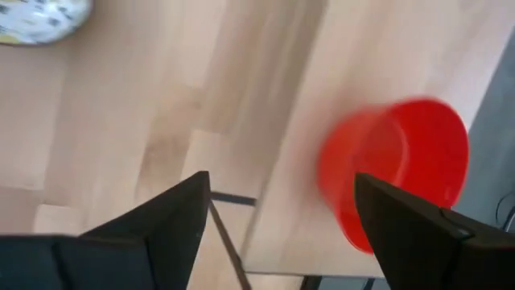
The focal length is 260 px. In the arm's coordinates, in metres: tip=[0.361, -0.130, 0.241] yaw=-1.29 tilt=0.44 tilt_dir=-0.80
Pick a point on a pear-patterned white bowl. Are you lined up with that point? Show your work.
Pear-patterned white bowl: pixel (38, 21)
Spot straight below the gripper: (192, 132)
Offset right in the picture: about -0.138 m
Offset up in the picture: about 0.110 m
Picture right, in the arm's axes = (cos(yaw), sin(yaw)) = (cos(-1.29), sin(-1.29)) = (0.277, -0.961)
Picture up, in the arm's axes = (-sin(yaw), cos(yaw)) = (0.961, 0.277)
Move = offset right * picture right + offset up * picture up = -0.138 * (0.277, -0.961) + 0.110 * (0.961, 0.277) = (0.067, 0.163) m
Target = tip + move = (0.361, -0.130) + (0.067, 0.163) = (0.428, 0.033) m
Length of the move = sqrt(0.067^2 + 0.163^2) = 0.176 m
Lined up (within 0.02 m)? 0.176 >= 0.02, so no
